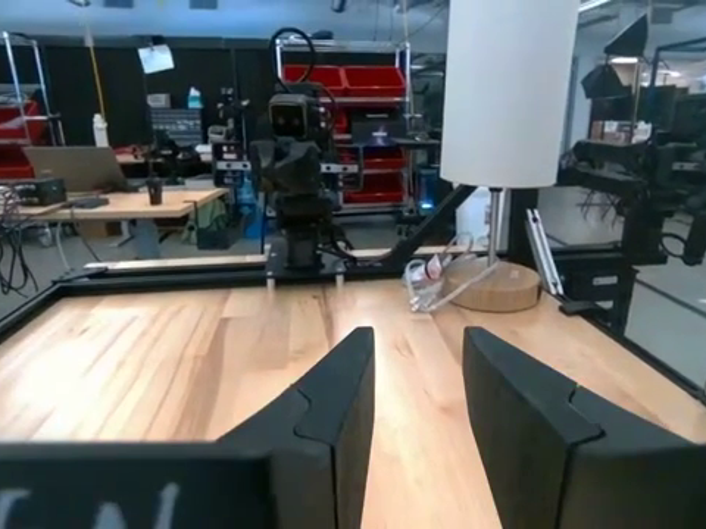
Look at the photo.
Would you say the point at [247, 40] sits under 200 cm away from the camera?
no
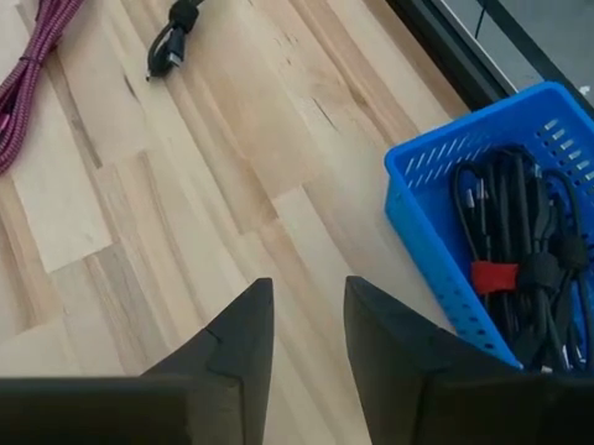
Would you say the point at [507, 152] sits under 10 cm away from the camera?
no
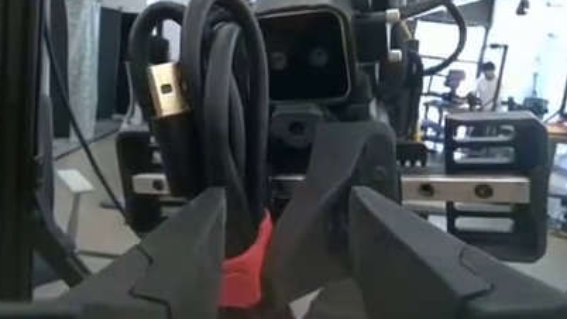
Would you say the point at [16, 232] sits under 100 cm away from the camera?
yes
